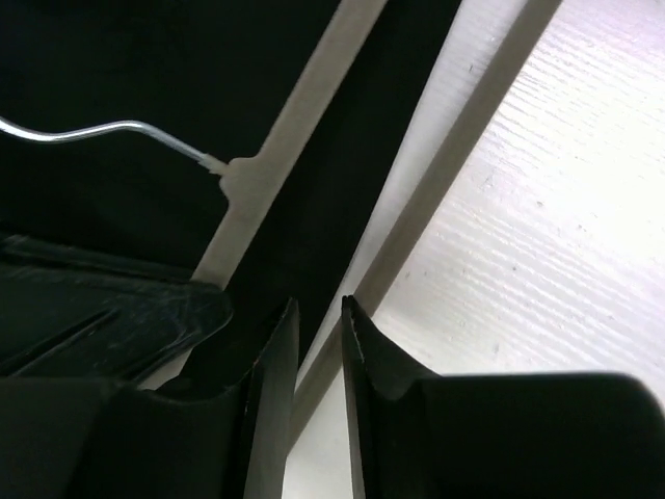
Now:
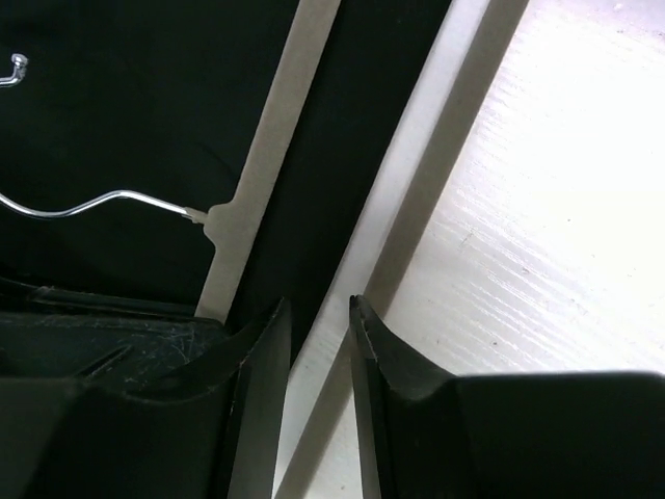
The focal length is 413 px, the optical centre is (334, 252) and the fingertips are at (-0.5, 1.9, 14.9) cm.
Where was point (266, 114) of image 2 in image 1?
[311, 70]
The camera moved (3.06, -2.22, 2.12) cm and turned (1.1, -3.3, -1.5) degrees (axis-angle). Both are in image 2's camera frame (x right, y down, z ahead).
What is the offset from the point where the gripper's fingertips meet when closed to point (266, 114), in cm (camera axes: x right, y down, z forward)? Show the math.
Match in image 1: (311, 70)
Lens distortion: small
Without the rotation = (311, 70) rotated by (-1.1, 3.3, 1.5) degrees = (340, 79)
Disparity in x = 340 - 266 = 74 px
Pixels from centre = 340 - 334 = 6 px
Depth = (focal length * move right - pixels from centre * move ahead) / disparity = (413 * 3.06 - 6 * 2.12) / 74 = (1263.78 - 12.72) / 74 = 1251.06 / 74 = 16.9 cm
Right of the camera = (x - centre x) * depth / focal length = (266 - 334) * 16.9 / 413 = -2.8 cm
Down from the camera = (y - centre y) * depth / focal length = (114 - 252) * 16.9 / 413 = -5.6 cm
Offset = (right, down, depth) - fingertips = (-2.8, -5.6, 16.9) - (-0.5, 1.9, 14.9) = (-2.3, -7.5, 2.0) cm
Between the fingers? no
